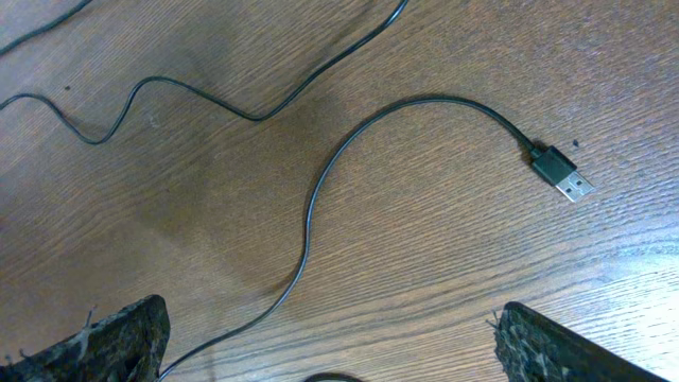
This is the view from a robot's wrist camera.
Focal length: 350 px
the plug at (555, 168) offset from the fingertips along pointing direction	0.096m
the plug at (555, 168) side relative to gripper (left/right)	right
